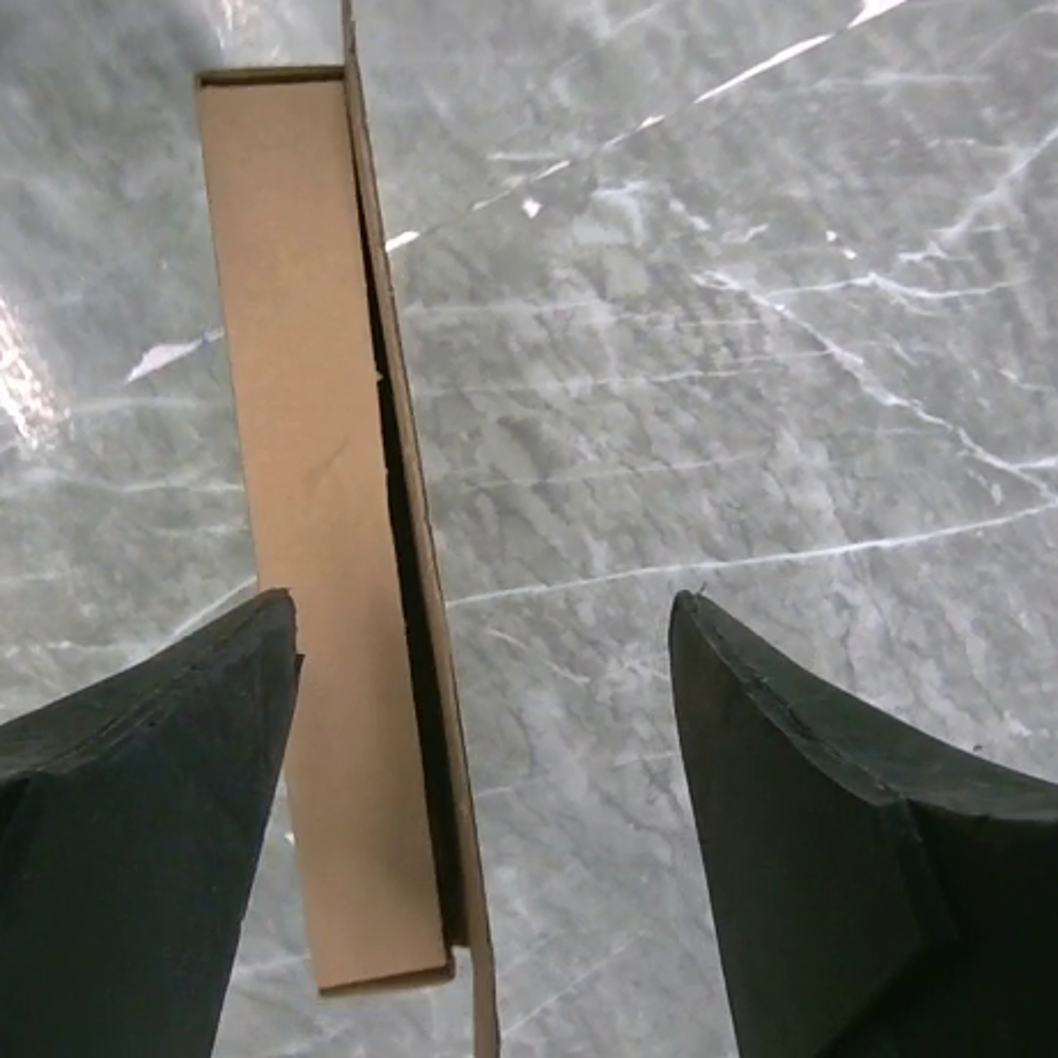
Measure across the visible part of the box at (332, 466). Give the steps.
Real size ≈ 19.9 cm
Opposite edges: (277, 68), (406, 986)
Apparent size = √((406 - 277)² + (986 - 68)²) = 927 px
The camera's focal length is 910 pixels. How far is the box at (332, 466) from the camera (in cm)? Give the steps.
Depth = focal length · real size / apparent size = 910 · 19.9 / 927 = 19.5 cm
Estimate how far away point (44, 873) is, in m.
0.071
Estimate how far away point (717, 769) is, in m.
0.116
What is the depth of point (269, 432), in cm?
18.6
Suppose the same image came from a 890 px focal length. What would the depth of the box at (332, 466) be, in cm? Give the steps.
Depth = focal length · real size / apparent size = 890 · 19.9 / 927 = 19.1 cm
